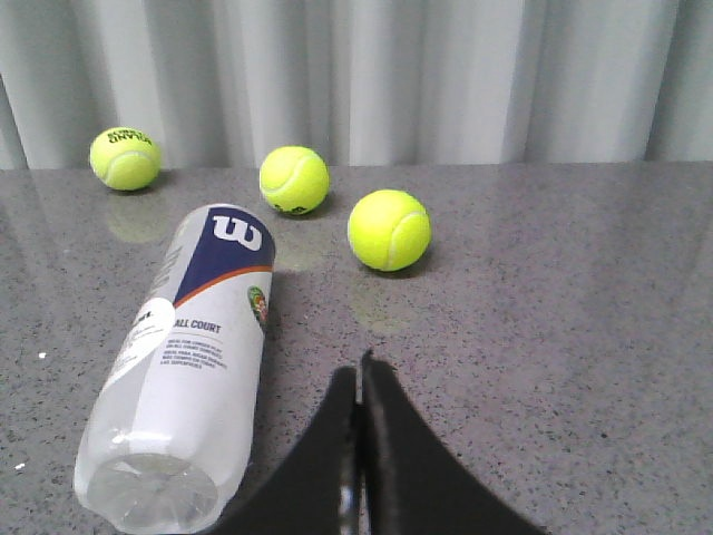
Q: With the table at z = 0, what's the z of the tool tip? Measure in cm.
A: 15.3 centimetres.
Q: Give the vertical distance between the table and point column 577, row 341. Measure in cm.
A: 0.0 centimetres.
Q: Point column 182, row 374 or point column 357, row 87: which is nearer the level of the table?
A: Point column 182, row 374.
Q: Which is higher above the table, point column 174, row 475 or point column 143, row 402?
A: Point column 143, row 402.
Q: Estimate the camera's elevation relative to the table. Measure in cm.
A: 23.9 centimetres.
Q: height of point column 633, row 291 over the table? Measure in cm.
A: 0.0 centimetres.
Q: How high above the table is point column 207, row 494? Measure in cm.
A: 2.9 centimetres.
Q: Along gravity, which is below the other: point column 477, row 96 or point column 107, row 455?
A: Point column 107, row 455.
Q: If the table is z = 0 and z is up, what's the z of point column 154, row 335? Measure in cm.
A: 7.0 centimetres.
